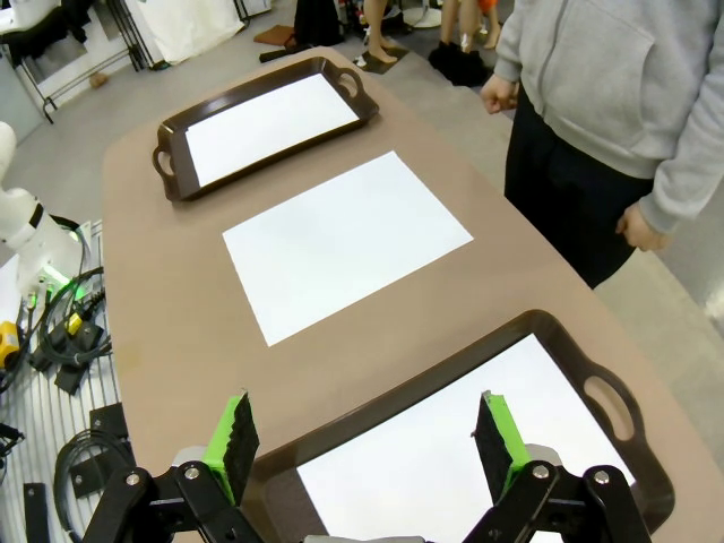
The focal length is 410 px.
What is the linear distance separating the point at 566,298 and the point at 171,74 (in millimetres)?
3625

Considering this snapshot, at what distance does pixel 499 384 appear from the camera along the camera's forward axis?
16.17 inches

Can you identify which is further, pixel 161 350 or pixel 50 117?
pixel 50 117

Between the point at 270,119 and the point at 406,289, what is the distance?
44.5cm

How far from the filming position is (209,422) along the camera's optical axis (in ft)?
1.41

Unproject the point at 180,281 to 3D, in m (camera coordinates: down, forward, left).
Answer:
(-0.005, 0.543, 0.261)

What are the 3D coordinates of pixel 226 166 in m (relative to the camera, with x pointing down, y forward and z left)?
(-0.202, 0.653, 0.234)

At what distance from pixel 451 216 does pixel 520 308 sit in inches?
6.38

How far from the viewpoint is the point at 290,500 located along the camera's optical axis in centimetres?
37.2

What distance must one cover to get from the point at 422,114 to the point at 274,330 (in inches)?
74.55

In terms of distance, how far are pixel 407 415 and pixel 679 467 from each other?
0.33m

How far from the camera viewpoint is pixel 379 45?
7.427 feet

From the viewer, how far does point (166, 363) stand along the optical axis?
478mm

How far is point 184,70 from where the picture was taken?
2.91 m

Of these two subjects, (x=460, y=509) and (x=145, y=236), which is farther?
(x=145, y=236)

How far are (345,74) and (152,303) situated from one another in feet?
1.90

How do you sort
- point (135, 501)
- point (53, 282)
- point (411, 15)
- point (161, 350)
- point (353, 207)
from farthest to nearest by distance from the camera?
1. point (411, 15)
2. point (53, 282)
3. point (353, 207)
4. point (161, 350)
5. point (135, 501)

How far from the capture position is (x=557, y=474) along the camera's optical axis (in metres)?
0.09

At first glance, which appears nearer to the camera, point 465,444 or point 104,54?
point 465,444

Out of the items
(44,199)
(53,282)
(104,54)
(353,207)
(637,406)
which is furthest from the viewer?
(104,54)

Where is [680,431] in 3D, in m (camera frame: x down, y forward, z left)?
(0.171, 0.346, -0.370)

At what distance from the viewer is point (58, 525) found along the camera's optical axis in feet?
1.57

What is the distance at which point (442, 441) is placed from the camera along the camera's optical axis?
388 millimetres
